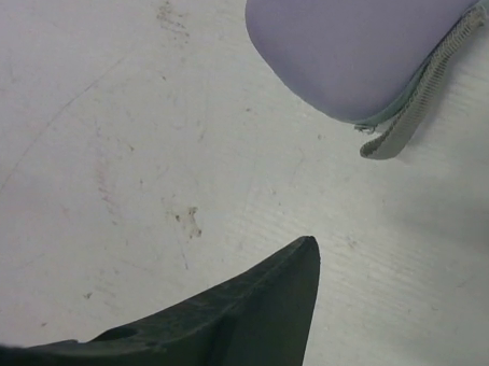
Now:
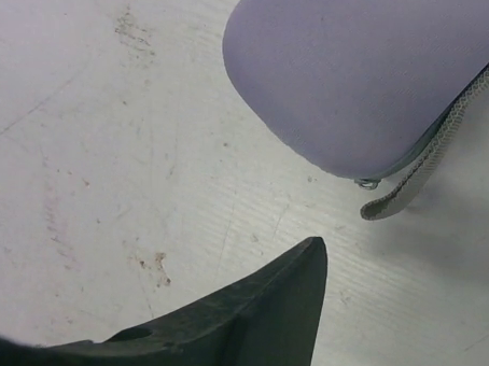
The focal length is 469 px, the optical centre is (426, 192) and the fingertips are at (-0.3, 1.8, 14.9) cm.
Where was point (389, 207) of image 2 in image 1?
[383, 145]
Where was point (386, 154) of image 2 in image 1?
[378, 99]
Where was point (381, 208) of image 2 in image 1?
[377, 146]
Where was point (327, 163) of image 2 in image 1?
[330, 108]
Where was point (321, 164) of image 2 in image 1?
[325, 109]
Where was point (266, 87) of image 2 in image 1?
[277, 41]
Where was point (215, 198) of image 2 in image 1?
[240, 157]
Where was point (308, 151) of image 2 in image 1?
[314, 99]
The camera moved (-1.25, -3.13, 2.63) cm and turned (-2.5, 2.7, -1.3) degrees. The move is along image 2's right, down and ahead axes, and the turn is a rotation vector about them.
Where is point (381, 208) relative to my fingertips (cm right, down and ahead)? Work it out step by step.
In image 1: (377, 146)
Lens distortion: small
Without the rotation = (377, 146) rotated by (2.5, -2.7, 1.3) degrees = (356, 124)
Shift in y = 124 − 208 = -84 px
Pixels from centre = 124 − 192 = -68 px
Depth = (focal length × move down − pixels from centre × move ahead) ÷ shift = (469 × (-3.13) − (-68) × 2.63) ÷ (-84) = (-1467.97 − (-178.84)) ÷ (-84) = -1289.13 ÷ (-84) = 15.3 cm
Right of the camera = (x − centre x) × depth ÷ focal length = (381 − 426) × 15.3 ÷ 469 = -1.5 cm
Down from the camera = (y − centre y) × depth ÷ focal length = (208 − 192) × 15.3 ÷ 469 = 0.5 cm
Offset = (right, down, depth) − fingertips = (-1.5, 0.5, 15.3) − (-0.3, 1.8, 14.9) = (-1.2, -1.3, 0.4) cm
Between the fingers? maybe
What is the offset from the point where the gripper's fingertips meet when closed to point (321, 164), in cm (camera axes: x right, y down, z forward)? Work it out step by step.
In image 1: (325, 109)
Lens distortion: small
Without the rotation = (325, 109) rotated by (2.5, -2.7, 1.3) degrees = (303, 84)
Shift in y = 84 − 164 = -80 px
Pixels from centre = 84 − 192 = -108 px
Depth = (focal length × move down − pixels from centre × move ahead) ÷ shift = (469 × (-3.13) − (-108) × 2.63) ÷ (-80) = (-1467.97 − (-284.04)) ÷ (-80) = -1183.93 ÷ (-80) = 14.8 cm
Right of the camera = (x − centre x) × depth ÷ focal length = (321 − 426) × 14.8 ÷ 469 = -3.3 cm
Down from the camera = (y − centre y) × depth ÷ focal length = (164 − 192) × 14.8 ÷ 469 = -0.9 cm
Offset = (right, down, depth) − fingertips = (-3.3, -0.9, 14.8) − (-0.3, 1.8, 14.9) = (-3.0, -2.7, -0.1) cm
Between the fingers? no
